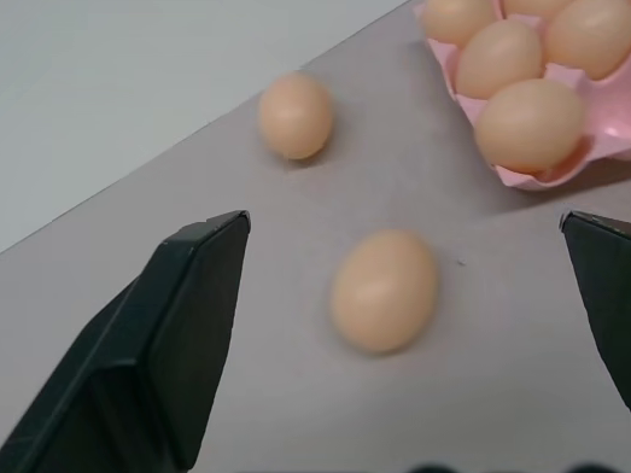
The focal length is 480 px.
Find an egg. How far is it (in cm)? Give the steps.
Position in the image: (386, 281)
Edges: (384, 231), (384, 352)
Size in pixels = 352 - 231 = 121 px
True size ≈ 4.5 cm
Depth = focal length · true size / size in pixels = 480 · 4.5 / 121 = 17.9 cm
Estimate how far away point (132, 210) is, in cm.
24.4
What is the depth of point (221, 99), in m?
0.29
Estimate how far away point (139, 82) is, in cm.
31.0
